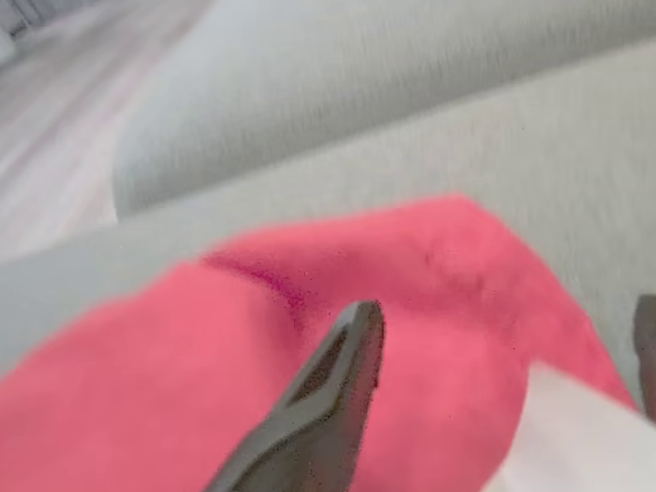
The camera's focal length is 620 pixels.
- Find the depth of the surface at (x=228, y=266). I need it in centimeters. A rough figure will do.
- 16 cm.
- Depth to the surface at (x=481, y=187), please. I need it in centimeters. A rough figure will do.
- 21 cm.
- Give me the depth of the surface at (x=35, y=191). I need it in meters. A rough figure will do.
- 1.69 m.
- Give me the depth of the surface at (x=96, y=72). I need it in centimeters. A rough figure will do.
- 240 cm.
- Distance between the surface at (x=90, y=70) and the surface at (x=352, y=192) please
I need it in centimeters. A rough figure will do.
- 243 cm.
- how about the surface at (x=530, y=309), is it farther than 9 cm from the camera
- Yes.
